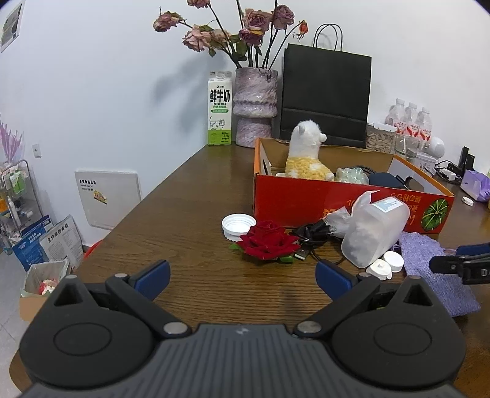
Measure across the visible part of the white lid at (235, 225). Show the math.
Real span ~ 4.0 cm
Edges: (225, 237), (246, 214)
Apparent span = sqrt((246 - 225)**2 + (237 - 214)**2) = 31 px
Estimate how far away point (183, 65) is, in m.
0.680
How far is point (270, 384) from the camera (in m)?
0.039
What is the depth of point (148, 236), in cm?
27.2
